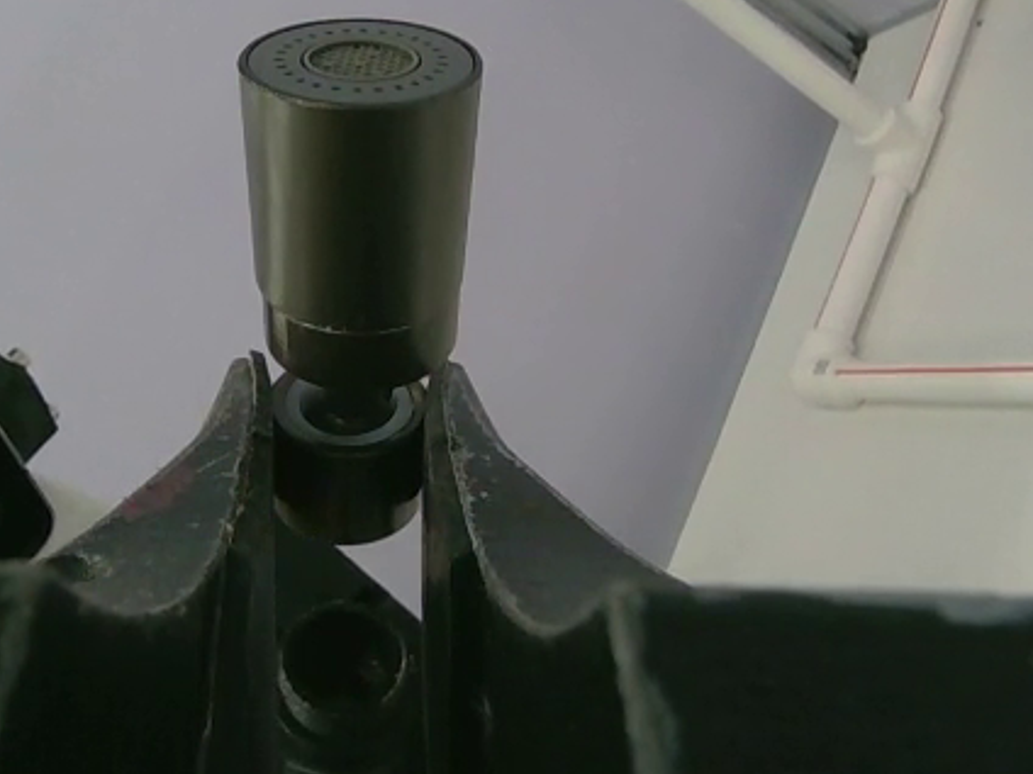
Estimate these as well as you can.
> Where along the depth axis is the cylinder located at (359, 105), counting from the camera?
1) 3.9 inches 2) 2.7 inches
1
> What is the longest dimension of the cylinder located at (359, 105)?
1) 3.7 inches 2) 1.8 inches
2
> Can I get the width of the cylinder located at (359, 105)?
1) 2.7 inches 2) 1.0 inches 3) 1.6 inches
2
